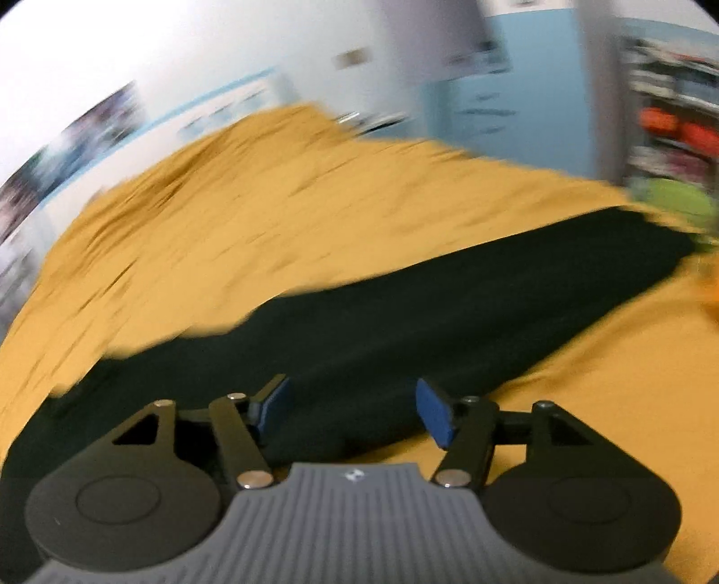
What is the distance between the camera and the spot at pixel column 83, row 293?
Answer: 80.4 cm
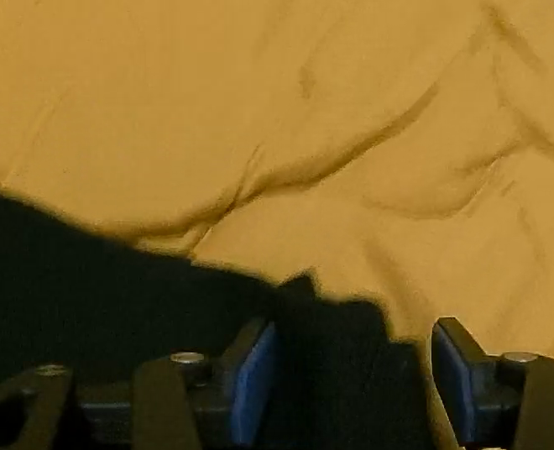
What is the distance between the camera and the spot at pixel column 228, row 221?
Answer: 21.6 cm
